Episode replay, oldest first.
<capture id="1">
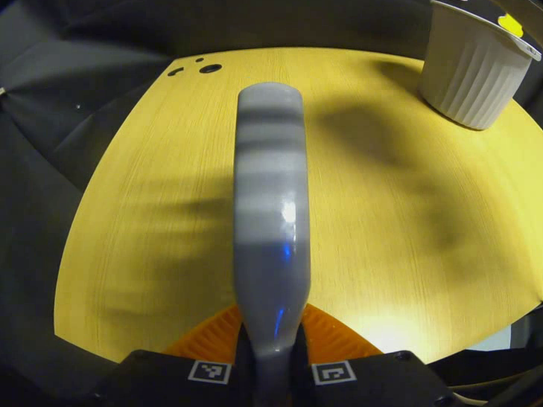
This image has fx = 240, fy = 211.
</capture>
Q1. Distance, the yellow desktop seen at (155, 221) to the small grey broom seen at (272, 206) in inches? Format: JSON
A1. {"value_in": 7.0}

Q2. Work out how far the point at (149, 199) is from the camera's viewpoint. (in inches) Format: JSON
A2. {"value_in": 9.7}

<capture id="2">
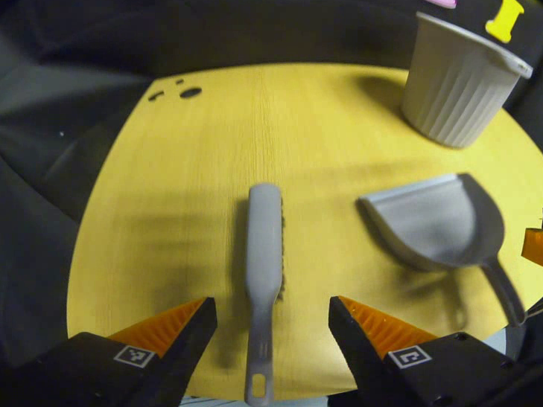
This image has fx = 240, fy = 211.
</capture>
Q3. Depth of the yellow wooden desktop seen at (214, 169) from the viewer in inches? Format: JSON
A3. {"value_in": 13.3}

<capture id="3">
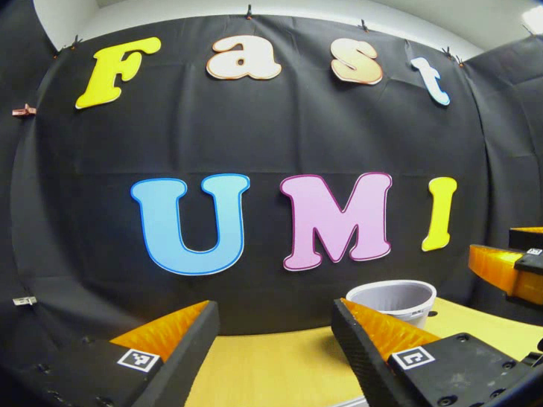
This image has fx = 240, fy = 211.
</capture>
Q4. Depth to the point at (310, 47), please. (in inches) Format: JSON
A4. {"value_in": 20.1}

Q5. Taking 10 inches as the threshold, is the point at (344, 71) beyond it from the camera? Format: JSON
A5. {"value": true}

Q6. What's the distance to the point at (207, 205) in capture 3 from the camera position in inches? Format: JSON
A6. {"value_in": 20.3}

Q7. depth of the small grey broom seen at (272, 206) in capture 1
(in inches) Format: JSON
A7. {"value_in": 4.0}

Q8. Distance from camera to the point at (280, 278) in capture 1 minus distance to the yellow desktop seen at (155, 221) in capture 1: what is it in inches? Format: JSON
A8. {"value_in": -5.2}

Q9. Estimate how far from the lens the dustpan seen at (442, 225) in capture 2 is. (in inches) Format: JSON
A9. {"value_in": 10.6}

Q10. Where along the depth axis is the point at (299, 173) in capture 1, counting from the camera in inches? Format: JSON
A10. {"value_in": 4.3}

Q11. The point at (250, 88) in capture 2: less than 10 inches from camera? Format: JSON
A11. {"value": false}

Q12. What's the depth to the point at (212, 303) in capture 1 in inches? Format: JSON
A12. {"value_in": 7.1}

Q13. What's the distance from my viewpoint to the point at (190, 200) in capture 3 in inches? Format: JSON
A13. {"value_in": 20.1}

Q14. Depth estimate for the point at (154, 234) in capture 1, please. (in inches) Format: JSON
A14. {"value_in": 8.7}

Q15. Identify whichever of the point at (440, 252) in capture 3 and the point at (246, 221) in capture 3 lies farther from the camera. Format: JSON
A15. {"value": "point at (440, 252) in capture 3"}

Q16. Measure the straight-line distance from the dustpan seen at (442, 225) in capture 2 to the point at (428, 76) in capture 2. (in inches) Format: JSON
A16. {"value_in": 10.7}

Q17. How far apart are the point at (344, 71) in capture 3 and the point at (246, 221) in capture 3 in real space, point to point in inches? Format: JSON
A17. {"value_in": 20.1}

